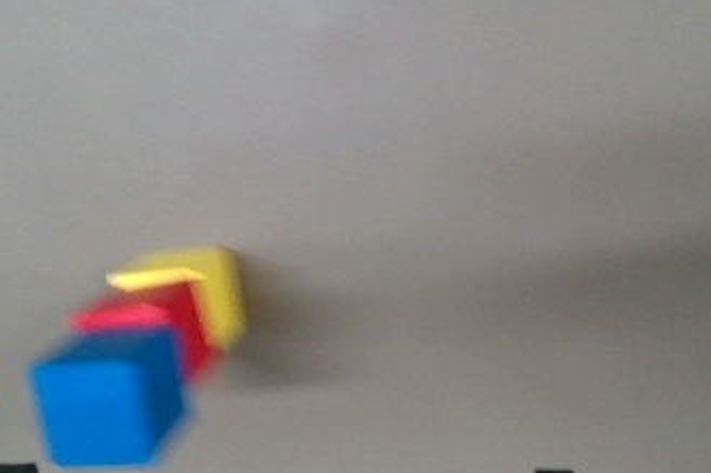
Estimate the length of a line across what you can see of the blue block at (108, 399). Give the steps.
Actual size ≈ 6.3 cm
Edges: (37, 409), (182, 390)
Apparent size = √((182 - 37)² + (409 - 390)²) = 146 px
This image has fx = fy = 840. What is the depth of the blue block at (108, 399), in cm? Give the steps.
Depth = focal length × actual size / apparent size = 840 × 6.3 / 146 = 36.2 cm
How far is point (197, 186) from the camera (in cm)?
49.2
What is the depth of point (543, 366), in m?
0.472
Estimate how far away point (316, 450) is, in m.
0.509
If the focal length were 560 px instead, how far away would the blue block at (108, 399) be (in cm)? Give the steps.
Depth = focal length × actual size / apparent size = 560 × 6.3 / 146 = 24.2 cm
